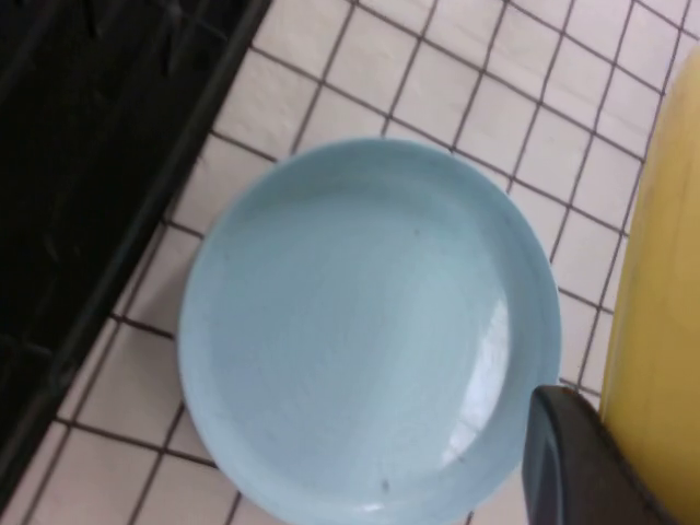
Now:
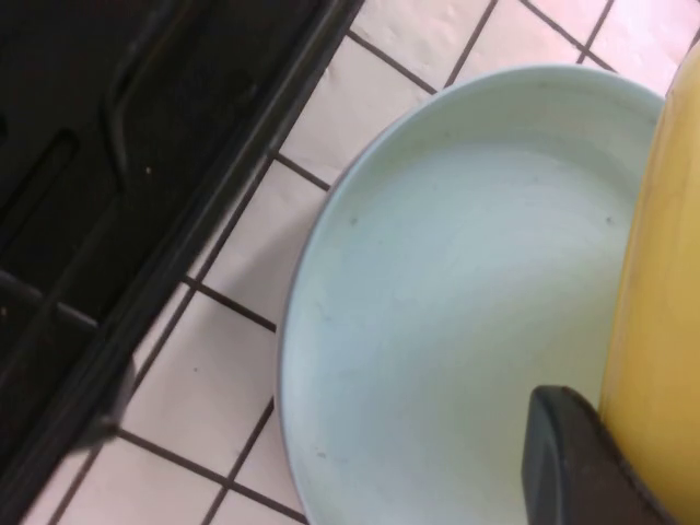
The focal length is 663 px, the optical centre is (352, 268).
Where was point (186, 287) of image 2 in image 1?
[113, 321]
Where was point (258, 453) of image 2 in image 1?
[178, 429]
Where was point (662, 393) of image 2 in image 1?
moved
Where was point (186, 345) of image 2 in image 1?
[118, 360]
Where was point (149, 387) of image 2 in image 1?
[95, 392]
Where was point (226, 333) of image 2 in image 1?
[146, 349]
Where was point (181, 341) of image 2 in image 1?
[114, 358]
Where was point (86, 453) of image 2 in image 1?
[56, 441]
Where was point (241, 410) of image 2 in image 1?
[162, 401]
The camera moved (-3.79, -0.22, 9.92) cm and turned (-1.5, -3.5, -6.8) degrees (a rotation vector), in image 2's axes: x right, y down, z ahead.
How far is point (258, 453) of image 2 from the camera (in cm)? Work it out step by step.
Same point in image 1: (178, 429)
Lens distortion: small
Without the rotation = (178, 429) rotated by (1.5, 3.5, 6.8) degrees = (205, 390)
Disparity in y = 390 - 453 = -63 px
Pixels from centre = 390 - 268 = 122 px
Depth = (focal length × move down - pixels from centre × move ahead) / disparity = (663 × (-0.22) - 122 × 9.92) / (-63) = (-145.86 - 1210.24) / (-63) = -1356.1 / (-63) = 21.5 cm
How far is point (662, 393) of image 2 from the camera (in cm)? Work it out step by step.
Same point in image 1: it moved, so can't triangulate
Estimated depth ≈ 9.3 cm
